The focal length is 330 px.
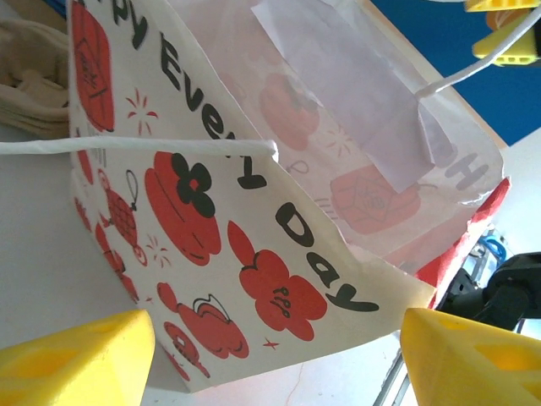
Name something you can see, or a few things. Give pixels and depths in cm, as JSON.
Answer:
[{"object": "printed paper bag", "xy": [245, 228], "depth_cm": 12.4}]

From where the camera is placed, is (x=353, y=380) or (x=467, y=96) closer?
(x=353, y=380)

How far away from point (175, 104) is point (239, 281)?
7.7cm

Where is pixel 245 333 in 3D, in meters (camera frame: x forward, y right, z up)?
(0.164, -0.013, -0.065)

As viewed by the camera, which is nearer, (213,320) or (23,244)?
(213,320)

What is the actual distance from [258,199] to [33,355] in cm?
7.0

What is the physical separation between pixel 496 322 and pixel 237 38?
1.457 ft

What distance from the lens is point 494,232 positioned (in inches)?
27.16

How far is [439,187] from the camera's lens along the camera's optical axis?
0.614ft

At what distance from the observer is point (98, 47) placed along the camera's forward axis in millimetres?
145

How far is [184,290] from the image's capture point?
19.2 centimetres

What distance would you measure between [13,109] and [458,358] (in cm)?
34.5

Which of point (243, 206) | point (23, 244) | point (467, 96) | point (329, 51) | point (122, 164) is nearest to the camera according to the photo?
point (243, 206)

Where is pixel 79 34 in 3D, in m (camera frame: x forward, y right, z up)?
(0.151, -0.087, 0.077)

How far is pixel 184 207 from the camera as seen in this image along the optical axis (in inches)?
5.91

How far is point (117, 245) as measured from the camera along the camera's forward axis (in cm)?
24.5

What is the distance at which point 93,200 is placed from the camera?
0.243 meters

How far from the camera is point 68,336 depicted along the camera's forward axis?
0.075 m
